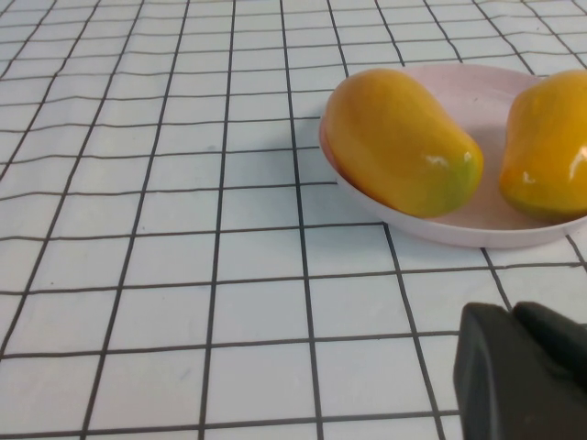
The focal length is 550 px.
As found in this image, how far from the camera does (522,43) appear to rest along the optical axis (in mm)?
471

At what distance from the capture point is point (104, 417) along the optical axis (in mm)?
234

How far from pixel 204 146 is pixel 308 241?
0.390ft

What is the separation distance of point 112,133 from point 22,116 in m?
0.078

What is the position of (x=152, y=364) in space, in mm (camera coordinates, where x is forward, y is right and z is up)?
(252, -62, -62)

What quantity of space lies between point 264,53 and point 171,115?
117mm

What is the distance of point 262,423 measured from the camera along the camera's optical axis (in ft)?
0.752

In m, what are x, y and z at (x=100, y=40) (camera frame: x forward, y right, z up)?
(0.510, -0.173, 0.171)

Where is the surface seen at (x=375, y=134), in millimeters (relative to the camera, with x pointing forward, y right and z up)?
(293, 45, 49)

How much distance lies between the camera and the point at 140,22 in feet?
1.765

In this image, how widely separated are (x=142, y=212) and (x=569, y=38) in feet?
1.264

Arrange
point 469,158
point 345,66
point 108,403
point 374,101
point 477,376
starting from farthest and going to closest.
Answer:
point 345,66 > point 374,101 > point 469,158 > point 108,403 > point 477,376

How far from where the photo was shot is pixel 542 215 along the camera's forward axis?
291 mm

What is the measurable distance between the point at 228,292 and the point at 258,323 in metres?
0.025

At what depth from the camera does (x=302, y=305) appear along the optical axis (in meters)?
0.274

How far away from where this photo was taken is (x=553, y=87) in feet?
1.012

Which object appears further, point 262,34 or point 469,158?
point 262,34

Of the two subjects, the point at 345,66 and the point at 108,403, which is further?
the point at 345,66

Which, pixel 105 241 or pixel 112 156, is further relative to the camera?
pixel 112 156

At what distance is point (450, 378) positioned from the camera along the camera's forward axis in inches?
9.52

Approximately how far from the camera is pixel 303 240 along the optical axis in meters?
0.307

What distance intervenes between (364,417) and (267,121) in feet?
0.771

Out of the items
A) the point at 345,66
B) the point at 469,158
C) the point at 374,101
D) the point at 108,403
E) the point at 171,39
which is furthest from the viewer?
the point at 171,39
